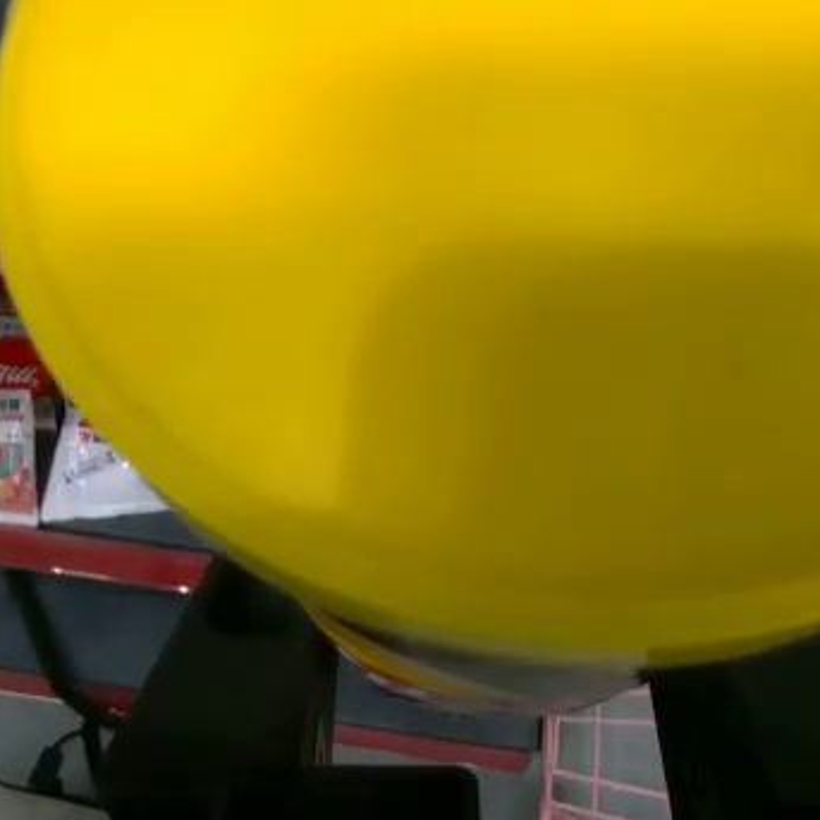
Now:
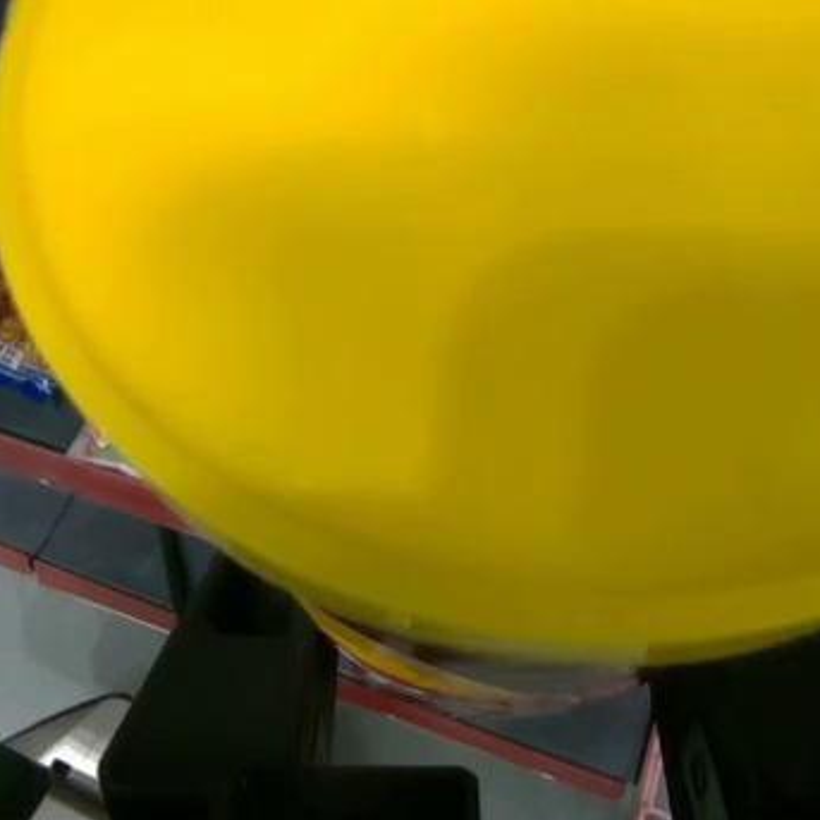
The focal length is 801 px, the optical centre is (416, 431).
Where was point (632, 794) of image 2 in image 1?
[538, 763]
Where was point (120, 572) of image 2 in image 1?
out of view
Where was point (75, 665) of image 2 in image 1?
out of view
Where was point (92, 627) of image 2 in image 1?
out of view
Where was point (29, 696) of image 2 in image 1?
out of view
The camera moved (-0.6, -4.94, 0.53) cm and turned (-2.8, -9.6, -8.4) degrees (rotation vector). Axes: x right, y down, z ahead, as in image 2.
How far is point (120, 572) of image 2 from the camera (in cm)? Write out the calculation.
In image 1: out of view, so can't triangulate
Depth by eye: about 111.6 cm
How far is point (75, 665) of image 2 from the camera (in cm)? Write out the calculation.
In image 1: out of view, so can't triangulate
Depth by eye: about 113.2 cm
